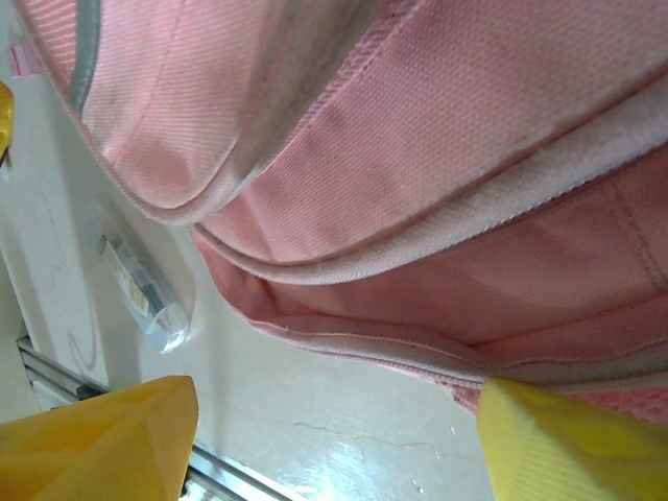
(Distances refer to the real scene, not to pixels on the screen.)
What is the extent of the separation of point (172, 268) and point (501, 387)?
0.273m

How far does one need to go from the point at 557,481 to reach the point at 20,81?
48.3 centimetres

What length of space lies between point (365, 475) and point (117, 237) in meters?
0.252

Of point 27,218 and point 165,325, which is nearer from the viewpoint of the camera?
point 165,325

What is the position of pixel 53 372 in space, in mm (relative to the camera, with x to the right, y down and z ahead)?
(-386, 169, 564)

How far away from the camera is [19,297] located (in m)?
0.566

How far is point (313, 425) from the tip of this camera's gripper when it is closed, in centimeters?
18.6

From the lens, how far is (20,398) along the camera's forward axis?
64.6 centimetres

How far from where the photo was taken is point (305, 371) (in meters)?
0.252

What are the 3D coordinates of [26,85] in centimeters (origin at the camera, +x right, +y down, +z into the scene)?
(-27.4, -14.9, 36.5)

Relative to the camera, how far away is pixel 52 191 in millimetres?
398

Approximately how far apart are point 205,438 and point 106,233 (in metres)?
0.194

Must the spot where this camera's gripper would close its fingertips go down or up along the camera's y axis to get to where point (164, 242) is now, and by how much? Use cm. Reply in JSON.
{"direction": "up", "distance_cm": 3.9}

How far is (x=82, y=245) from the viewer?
392 millimetres

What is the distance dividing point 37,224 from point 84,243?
10.8 cm

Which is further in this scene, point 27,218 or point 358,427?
point 27,218

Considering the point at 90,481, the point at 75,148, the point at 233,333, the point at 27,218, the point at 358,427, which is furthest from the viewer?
the point at 27,218

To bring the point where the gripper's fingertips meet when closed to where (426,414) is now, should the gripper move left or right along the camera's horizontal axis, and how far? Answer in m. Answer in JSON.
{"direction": "right", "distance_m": 0.046}

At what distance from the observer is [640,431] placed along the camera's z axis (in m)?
0.068

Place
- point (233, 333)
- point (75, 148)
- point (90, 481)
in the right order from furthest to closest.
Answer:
point (75, 148)
point (233, 333)
point (90, 481)

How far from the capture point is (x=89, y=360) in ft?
1.538

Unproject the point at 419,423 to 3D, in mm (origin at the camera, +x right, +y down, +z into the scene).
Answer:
(45, 89, 211)

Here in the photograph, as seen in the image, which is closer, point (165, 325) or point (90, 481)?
point (90, 481)

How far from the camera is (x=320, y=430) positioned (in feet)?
0.851

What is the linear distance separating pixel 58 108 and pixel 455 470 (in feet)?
1.302

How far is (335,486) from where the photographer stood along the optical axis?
267mm

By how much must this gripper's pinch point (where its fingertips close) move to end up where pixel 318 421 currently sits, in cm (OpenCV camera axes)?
(-1.0, 7.4, 16.3)
